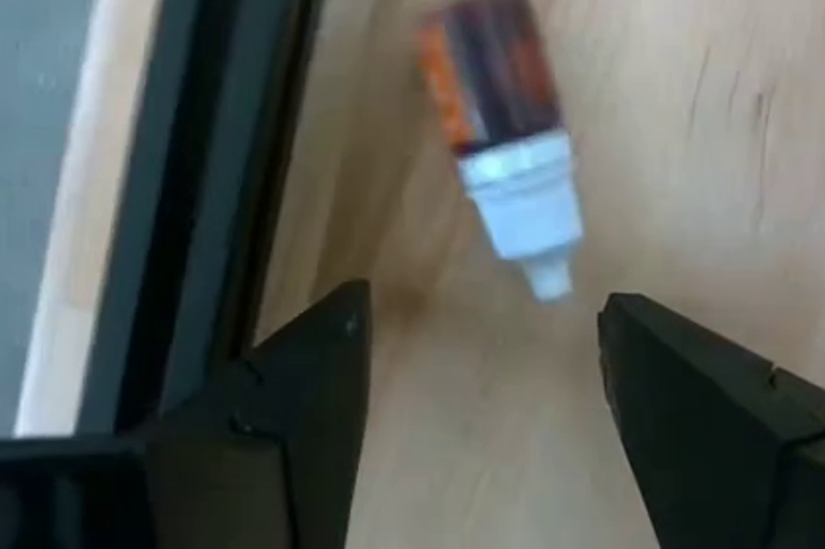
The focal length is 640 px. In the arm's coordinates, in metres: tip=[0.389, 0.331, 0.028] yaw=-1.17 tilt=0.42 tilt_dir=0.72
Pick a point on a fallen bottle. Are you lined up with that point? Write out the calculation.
Fallen bottle: at (503, 132)
Spot straight below the gripper: (494, 310)
Error right in the picture ≈ 0.002 m
Error up in the picture ≈ 0.028 m
Picture right, in the arm's axes = (cos(yaw), sin(yaw)) = (cos(-1.17), sin(-1.17)) = (0.390, -0.921)
Picture up, in the arm's axes = (-sin(yaw), cos(yaw)) = (0.921, 0.390)
Move = error right * picture right + error up * picture up = 0.002 * (0.390, -0.921) + 0.028 * (0.921, 0.390) = (0.027, 0.009) m
New position = tip + move = (0.389, 0.331) + (0.027, 0.009) = (0.416, 0.340) m
Length of the move = sqrt(0.027^2 + 0.009^2) = 0.028 m
Lined up (within 0.02 m)? 0.028 >= 0.02, so no
